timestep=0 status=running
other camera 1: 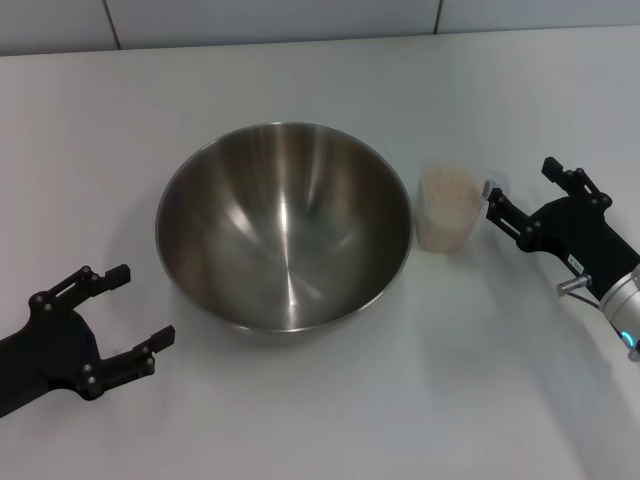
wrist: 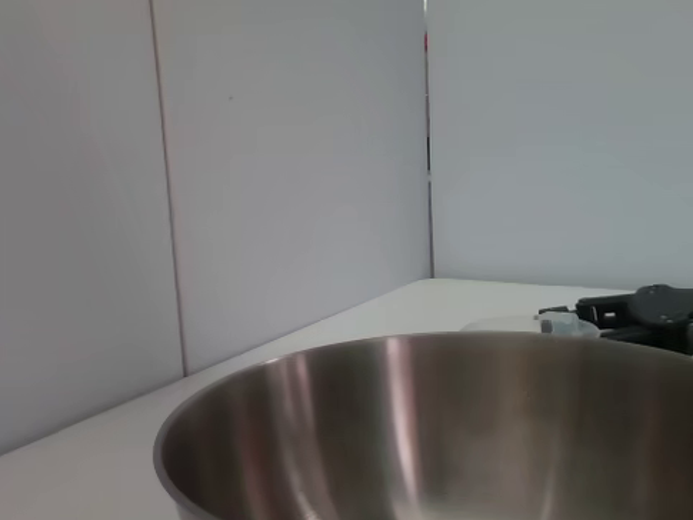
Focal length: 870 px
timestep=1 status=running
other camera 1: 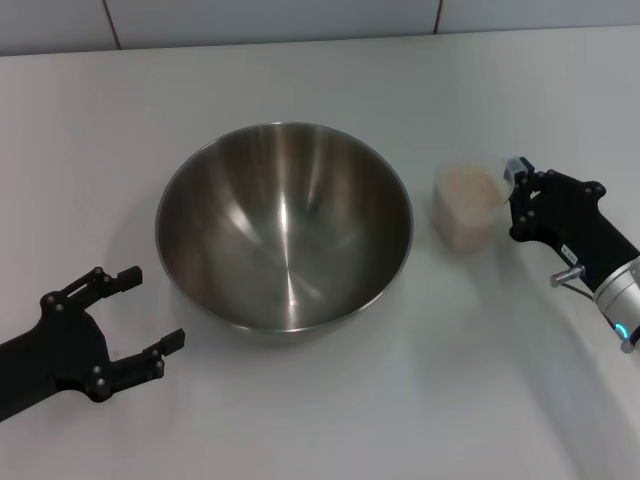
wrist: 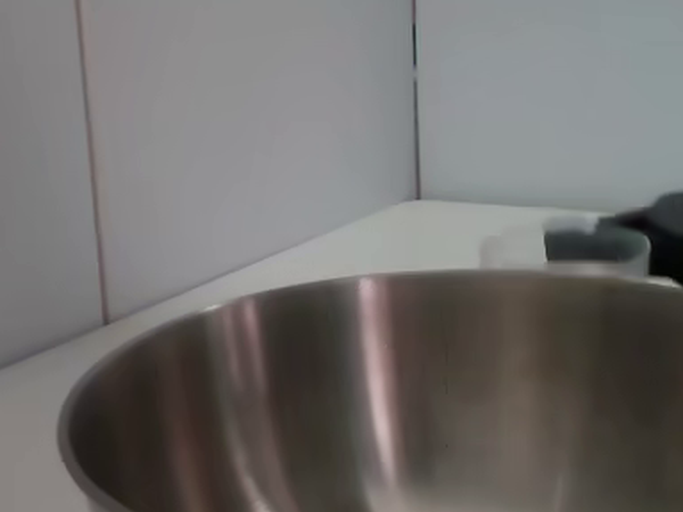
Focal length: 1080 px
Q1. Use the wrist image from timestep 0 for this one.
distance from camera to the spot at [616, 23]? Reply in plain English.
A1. The spot at [616, 23] appears at a camera distance of 83.4 centimetres.

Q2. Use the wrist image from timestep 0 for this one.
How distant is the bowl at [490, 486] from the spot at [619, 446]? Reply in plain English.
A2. The vector from the spot at [619, 446] to the bowl at [490, 486] has a length of 6.1 centimetres.

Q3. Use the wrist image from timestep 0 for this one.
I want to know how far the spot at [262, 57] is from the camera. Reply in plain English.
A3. The spot at [262, 57] is at a depth of 71.8 centimetres.

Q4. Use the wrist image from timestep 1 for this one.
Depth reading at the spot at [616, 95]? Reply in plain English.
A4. Along the camera's viewing axis, the spot at [616, 95] is 86.9 centimetres out.

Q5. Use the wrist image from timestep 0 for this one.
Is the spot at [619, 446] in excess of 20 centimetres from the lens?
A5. yes

